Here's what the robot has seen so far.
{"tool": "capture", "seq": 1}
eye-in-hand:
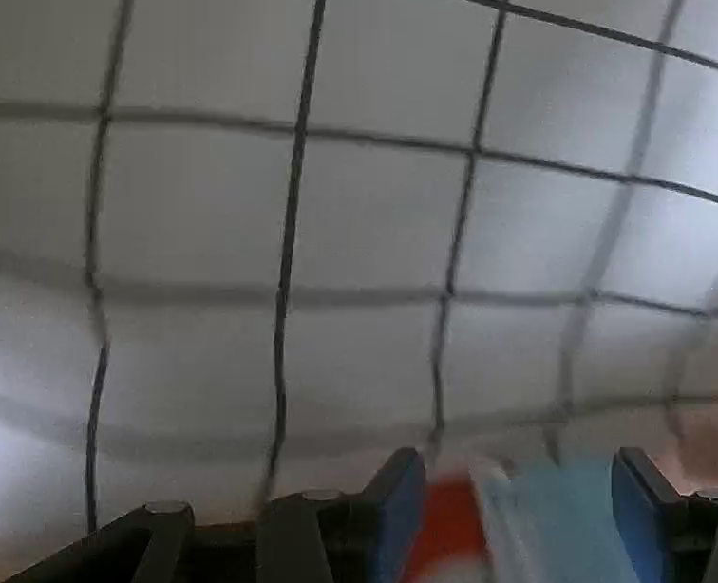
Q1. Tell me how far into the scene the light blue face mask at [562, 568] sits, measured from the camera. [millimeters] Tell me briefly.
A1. Looks like 186 mm.

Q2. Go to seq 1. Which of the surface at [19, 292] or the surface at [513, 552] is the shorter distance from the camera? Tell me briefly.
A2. Pretty sure it's the surface at [19, 292].

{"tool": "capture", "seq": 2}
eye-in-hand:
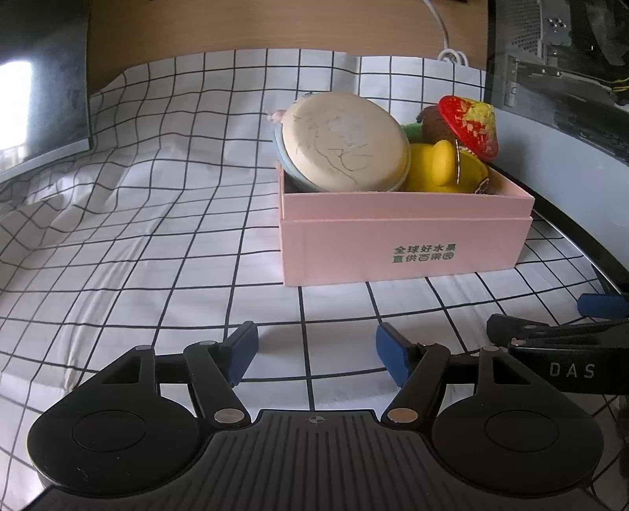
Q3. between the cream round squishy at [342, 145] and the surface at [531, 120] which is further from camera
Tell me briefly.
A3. It would be the surface at [531, 120].

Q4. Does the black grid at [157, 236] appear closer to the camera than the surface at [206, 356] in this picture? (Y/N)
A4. N

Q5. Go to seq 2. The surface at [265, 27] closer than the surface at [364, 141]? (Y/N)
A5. N

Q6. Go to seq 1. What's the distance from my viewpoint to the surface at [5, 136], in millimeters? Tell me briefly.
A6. Roughly 150 mm.

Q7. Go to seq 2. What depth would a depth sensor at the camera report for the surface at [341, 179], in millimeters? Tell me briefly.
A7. I'd say 187 mm.

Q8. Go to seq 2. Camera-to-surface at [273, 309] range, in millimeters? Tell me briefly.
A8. Somewhere near 186 mm.

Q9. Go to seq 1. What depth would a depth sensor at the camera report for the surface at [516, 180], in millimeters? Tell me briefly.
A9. It's 179 mm away.

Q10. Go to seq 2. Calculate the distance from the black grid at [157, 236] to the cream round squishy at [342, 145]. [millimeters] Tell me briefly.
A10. ~192 mm

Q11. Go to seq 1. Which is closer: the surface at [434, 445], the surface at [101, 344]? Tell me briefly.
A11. That's the surface at [101, 344].

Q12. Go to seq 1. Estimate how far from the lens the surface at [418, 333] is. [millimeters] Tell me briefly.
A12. The camera is 183 mm from the surface at [418, 333].

